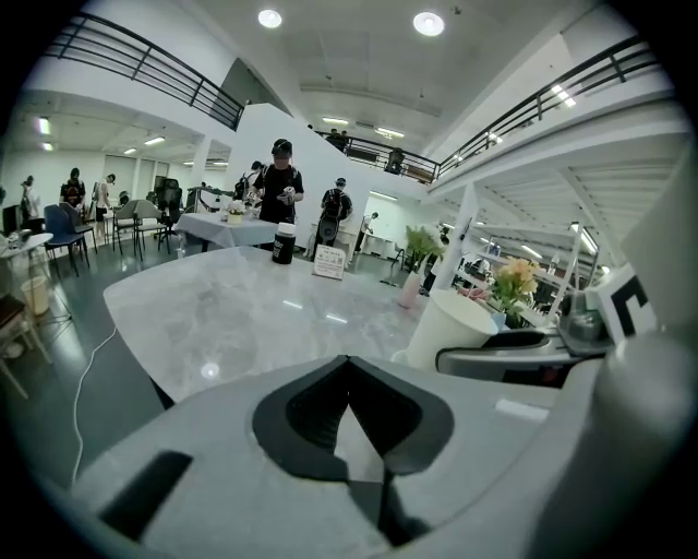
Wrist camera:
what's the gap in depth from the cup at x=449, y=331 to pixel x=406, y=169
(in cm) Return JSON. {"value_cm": 431.4}
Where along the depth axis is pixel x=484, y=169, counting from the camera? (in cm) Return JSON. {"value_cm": 197.8}
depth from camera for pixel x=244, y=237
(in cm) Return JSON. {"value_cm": 114.6}
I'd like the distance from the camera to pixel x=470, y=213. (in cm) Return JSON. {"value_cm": 245.6}
